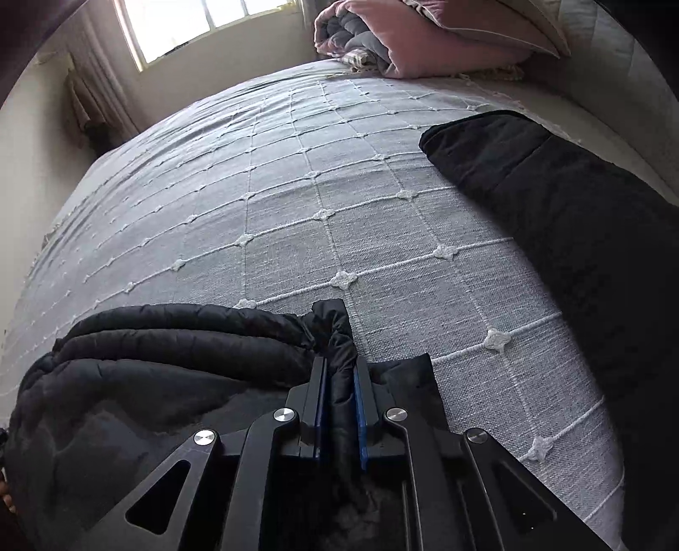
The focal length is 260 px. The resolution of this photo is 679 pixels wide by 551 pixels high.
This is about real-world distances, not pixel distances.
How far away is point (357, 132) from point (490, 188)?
205 mm

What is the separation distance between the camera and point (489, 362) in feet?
0.41

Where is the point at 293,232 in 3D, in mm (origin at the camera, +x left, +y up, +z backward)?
(36, 52, -201)

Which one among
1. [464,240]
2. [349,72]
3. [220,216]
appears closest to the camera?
[464,240]

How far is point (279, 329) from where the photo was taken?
0.15 metres

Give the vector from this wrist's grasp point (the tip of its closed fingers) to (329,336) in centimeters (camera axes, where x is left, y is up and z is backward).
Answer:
(0.7, 1.6, -1.0)

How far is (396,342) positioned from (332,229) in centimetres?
10.1

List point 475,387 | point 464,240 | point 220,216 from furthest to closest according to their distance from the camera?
point 220,216
point 464,240
point 475,387

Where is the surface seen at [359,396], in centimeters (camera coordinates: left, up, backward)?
(-0.7, -3.6, -9.2)

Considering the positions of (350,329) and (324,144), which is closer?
(350,329)

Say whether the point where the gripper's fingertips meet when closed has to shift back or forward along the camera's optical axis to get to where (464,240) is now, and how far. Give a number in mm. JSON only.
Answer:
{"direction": "forward", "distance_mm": 42}

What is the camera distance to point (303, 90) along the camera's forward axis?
47.6cm

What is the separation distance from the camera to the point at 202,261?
20.2cm

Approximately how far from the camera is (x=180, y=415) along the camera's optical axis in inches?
4.98

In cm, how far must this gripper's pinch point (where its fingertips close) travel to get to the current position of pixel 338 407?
2.7

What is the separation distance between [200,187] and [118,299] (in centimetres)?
17.2

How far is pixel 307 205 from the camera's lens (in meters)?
0.22

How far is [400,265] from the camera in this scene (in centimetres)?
16.9

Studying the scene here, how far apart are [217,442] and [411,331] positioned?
114 mm

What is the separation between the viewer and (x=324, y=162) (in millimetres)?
255

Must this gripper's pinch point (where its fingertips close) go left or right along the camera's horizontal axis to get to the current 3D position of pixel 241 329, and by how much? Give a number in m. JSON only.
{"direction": "left", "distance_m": 0.060}

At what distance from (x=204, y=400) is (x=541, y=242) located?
22.7 centimetres

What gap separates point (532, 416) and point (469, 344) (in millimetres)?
59

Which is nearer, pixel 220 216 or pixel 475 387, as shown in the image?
pixel 475 387

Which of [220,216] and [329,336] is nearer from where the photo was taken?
[329,336]

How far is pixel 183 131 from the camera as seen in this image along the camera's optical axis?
0.50 meters

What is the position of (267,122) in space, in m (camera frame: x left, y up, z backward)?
(0.129, 0.312, -0.376)
